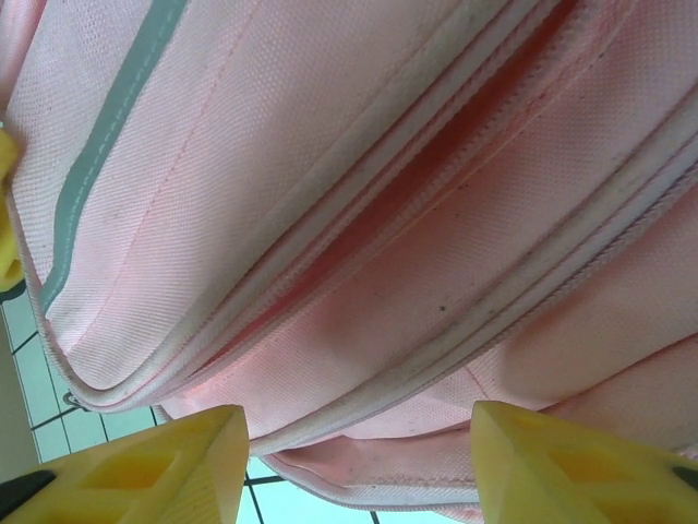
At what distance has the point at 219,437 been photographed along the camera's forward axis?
0.251ft

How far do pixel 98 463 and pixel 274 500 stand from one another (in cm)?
24.4

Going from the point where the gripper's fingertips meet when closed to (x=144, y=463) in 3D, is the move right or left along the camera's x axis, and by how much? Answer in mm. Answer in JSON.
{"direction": "left", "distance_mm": 36}

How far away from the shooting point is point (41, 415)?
1.686 ft

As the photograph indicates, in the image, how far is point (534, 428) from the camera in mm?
76

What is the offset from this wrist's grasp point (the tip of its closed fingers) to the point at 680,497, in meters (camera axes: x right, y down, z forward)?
(0.041, -0.004, -0.037)

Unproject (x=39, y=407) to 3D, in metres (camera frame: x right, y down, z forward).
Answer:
(-0.372, 0.170, 0.514)

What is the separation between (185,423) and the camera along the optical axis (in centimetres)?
8.0

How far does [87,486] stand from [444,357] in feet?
0.229

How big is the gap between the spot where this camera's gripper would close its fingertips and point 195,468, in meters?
0.038

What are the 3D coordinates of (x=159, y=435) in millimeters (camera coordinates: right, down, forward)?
(-33, 29, 75)

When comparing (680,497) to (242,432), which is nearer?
(680,497)

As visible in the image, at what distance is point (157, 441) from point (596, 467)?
73mm

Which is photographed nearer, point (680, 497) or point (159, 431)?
point (680, 497)

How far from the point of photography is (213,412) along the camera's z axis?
0.085 metres

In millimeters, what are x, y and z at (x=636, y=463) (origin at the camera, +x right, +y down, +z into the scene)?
(43, 30, 64)

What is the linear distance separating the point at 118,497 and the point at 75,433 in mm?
500

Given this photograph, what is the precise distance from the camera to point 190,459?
0.067 metres

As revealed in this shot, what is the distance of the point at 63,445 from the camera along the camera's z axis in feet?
1.579

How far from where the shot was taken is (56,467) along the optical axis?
0.065 metres

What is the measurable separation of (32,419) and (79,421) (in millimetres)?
141

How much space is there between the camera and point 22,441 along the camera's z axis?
1.817ft
